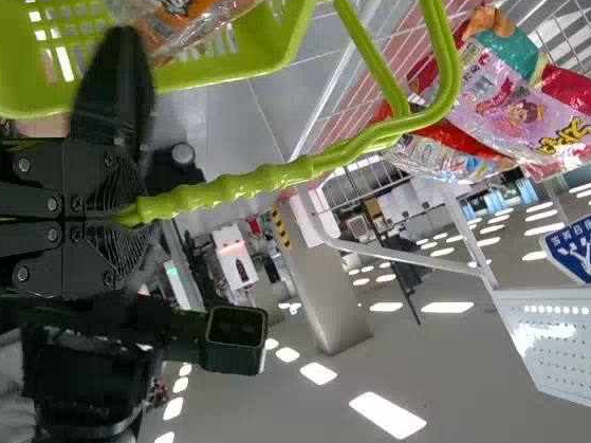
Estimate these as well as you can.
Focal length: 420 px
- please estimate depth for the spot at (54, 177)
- It's roughly 12.7 centimetres from the lens.
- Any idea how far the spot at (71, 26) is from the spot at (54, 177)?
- About 24.8 centimetres, straight-line.
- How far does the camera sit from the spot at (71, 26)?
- The spot at (71, 26) sits about 31.1 centimetres away.
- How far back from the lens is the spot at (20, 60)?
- The camera is 29.7 centimetres from the spot at (20, 60).
